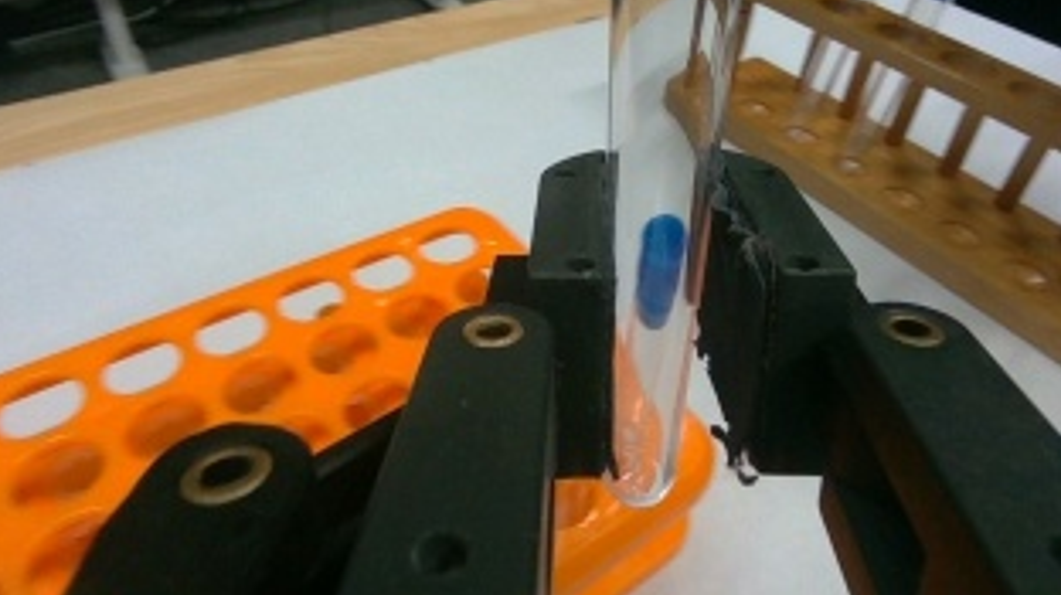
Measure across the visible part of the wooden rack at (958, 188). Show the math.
True span ~ 8.9 cm
Edges: (923, 269), (1012, 70)
Apparent span = sqrt((1012 - 923)**2 + (269 - 70)**2) = 218 px
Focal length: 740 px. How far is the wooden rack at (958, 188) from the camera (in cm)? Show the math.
Depth = focal length * true span / apparent span = 740 * 8.9 / 218 = 30.2 cm
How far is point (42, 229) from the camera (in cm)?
29.4
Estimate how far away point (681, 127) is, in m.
0.075
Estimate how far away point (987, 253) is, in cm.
31.4
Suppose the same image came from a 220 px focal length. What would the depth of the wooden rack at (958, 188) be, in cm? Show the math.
Depth = focal length * true span / apparent span = 220 * 8.9 / 218 = 9.0 cm
